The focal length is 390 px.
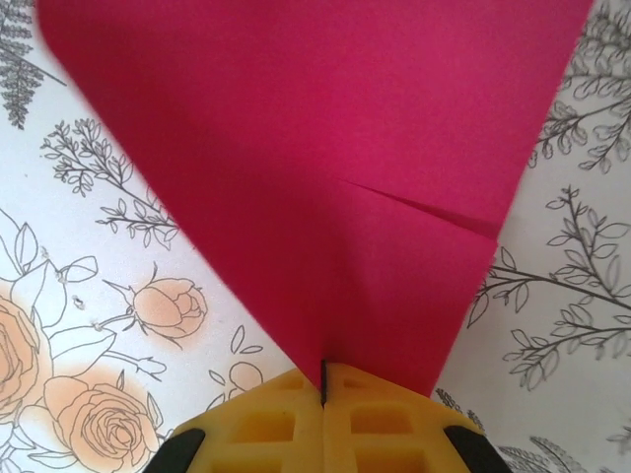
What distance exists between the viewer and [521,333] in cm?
9.1

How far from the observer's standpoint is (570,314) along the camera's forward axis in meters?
0.09

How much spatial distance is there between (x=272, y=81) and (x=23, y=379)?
0.339ft

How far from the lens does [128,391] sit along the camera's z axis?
0.10 m

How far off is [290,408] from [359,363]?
0.097ft

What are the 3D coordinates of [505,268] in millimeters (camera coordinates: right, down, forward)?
(44, 8, 89)

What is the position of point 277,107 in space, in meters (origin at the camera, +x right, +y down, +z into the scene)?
(-0.009, -0.029, 0.088)

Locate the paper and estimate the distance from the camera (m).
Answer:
(315, 177), 0.089 m

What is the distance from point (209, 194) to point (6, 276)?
6.0 centimetres

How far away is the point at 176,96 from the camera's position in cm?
9.0

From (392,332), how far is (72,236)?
0.08 meters

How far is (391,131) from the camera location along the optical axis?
0.09m

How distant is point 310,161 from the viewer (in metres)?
0.09

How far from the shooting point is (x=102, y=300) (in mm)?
99

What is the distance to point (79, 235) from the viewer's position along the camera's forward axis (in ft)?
0.32
